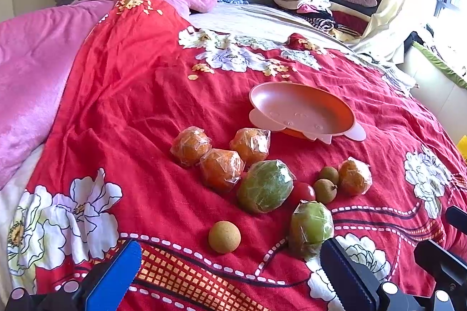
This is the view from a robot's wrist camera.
- Locate a red floral bedspread and estimate the distance from the camera (mm). If something is missing from the image, reply none.
- (159, 95), 292 mm
- I'm curious how wide the round tan fruit is. Report lengths in mm. If something is missing from the image, reply none.
- 26 mm.
- What is the depth value of the empty pink bowl, in mm? If something is missing from the image, reply none.
- 311 mm.
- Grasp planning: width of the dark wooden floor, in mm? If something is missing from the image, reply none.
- none
